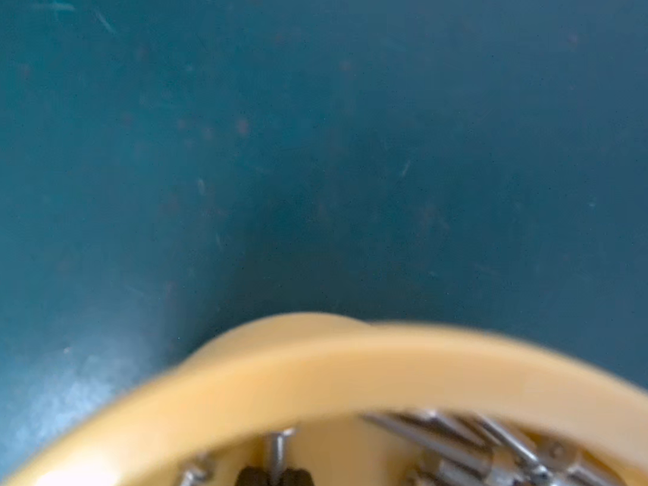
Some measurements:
range to the single screw at (278,447) - 0.089m
the surface at (563,33) distance to camera - 0.116m
depth reading for the surface at (468,289) - 0.110m
viewer distance to the surface at (405,172) - 0.107m
the surface at (486,249) depth from viewpoint - 0.111m
the surface at (50,34) depth from viewpoint - 0.088m
Distance (the surface at (486,249), the single screw at (278,447)) - 0.070m
range the surface at (405,172) to the surface at (563,33) - 0.052m
